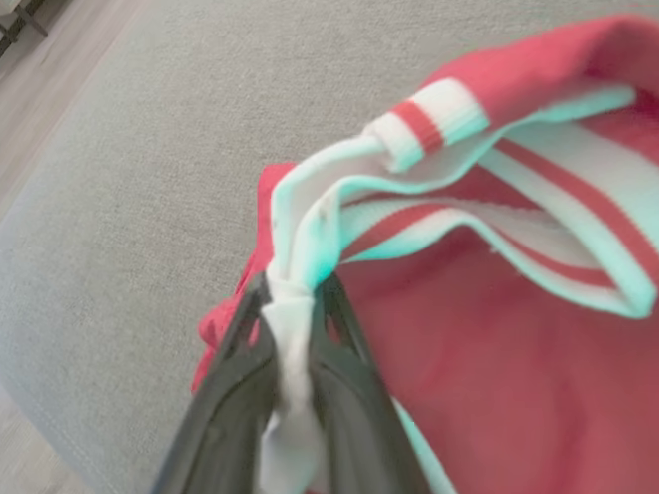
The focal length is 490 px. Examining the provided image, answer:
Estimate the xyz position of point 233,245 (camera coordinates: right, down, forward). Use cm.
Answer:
(-5.2, -0.1, 26.0)

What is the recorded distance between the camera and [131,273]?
299 mm

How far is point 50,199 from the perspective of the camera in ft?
1.324

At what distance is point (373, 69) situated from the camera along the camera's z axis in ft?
0.870

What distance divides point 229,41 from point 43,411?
0.292m

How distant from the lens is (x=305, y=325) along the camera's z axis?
87 mm

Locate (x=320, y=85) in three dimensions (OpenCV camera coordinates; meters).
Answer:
(-0.006, -0.093, 0.283)

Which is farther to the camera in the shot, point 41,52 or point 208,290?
point 41,52

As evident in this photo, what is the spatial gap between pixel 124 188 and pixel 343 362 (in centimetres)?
31.1

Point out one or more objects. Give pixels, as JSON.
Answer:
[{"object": "garment", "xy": [647, 426]}]

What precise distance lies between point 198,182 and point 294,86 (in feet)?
0.271

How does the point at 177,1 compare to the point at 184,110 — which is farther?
the point at 177,1

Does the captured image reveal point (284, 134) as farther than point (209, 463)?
Yes

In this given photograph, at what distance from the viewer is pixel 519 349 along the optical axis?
15.3cm

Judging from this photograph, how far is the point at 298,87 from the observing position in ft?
0.960

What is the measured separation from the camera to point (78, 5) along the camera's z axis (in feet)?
6.393

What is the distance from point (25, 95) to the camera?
175.8cm

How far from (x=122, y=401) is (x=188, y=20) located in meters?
0.337
